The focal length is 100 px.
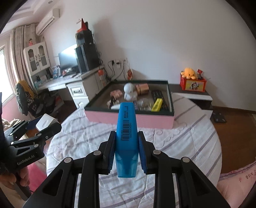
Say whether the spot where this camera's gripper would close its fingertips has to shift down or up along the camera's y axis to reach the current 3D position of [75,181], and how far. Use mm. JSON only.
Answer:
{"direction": "down", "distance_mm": 18}

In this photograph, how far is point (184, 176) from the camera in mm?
45

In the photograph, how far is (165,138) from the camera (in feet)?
0.745

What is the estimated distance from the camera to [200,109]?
28.7 cm

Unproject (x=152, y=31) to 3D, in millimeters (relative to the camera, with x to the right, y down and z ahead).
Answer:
(318, -956, 888)

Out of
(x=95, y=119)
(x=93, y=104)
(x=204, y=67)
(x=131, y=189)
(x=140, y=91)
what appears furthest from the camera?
(x=204, y=67)

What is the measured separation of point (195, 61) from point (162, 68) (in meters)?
0.485

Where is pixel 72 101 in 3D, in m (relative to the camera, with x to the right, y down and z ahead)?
(-1.264, -0.185, 2.087)

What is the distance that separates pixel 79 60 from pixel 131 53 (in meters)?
0.668

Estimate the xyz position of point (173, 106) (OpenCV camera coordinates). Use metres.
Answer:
(0.171, -0.013, 0.324)

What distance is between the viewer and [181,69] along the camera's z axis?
3.483 ft

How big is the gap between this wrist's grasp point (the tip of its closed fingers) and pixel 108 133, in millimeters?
155

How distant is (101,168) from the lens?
0.199 feet

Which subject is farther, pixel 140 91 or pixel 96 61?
pixel 96 61

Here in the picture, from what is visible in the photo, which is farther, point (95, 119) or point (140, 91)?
point (140, 91)

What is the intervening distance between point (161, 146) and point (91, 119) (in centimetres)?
23.7

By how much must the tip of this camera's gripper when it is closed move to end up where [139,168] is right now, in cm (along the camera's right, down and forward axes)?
(2.8, 8.5, 4.9)

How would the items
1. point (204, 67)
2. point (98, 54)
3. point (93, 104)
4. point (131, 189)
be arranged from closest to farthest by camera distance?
point (131, 189), point (93, 104), point (204, 67), point (98, 54)

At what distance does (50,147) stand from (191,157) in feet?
1.330

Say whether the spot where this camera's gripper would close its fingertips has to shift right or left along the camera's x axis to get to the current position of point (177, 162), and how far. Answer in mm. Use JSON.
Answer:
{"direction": "right", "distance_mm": 40}

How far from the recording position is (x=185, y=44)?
2.782 feet

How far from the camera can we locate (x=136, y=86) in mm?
401

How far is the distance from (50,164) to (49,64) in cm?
239.4

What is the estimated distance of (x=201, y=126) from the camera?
0.734 feet

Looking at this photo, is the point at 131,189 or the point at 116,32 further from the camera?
the point at 116,32

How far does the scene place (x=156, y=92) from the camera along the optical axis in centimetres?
38.1

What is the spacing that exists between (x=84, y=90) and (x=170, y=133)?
1026mm
